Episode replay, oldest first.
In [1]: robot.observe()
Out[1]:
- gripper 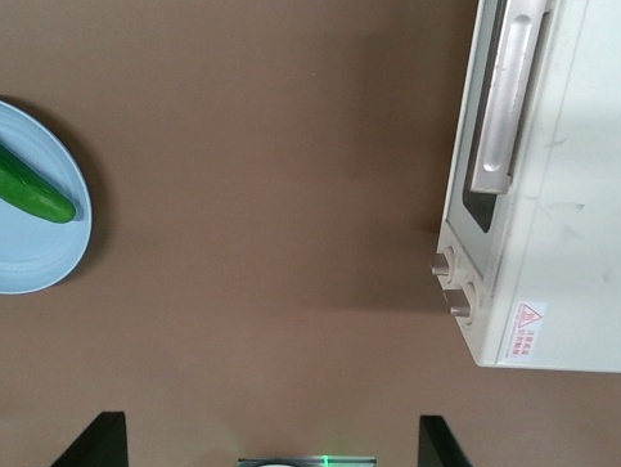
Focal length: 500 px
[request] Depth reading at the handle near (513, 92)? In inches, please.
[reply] 12.7 inches.
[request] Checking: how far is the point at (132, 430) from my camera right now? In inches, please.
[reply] Approximately 27.0 inches.
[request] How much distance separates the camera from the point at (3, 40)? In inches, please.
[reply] The point at (3, 40) sits about 19.2 inches away.
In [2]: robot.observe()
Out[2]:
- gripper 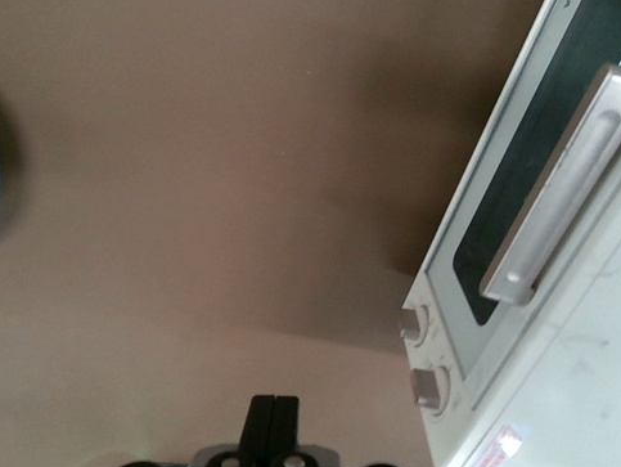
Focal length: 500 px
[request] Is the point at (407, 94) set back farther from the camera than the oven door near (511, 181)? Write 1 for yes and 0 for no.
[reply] 1
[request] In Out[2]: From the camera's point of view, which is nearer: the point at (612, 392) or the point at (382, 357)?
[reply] The point at (612, 392) is closest.
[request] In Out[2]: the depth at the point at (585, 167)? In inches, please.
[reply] Approximately 9.5 inches.
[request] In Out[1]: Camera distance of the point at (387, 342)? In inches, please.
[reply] The point at (387, 342) sits about 24.8 inches away.
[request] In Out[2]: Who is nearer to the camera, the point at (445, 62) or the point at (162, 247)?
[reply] The point at (445, 62).
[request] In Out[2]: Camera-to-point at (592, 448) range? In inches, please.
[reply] It's 12.9 inches away.
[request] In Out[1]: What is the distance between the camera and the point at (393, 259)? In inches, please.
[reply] Maybe 23.0 inches.
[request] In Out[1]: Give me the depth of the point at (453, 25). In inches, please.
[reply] That's 19.0 inches.
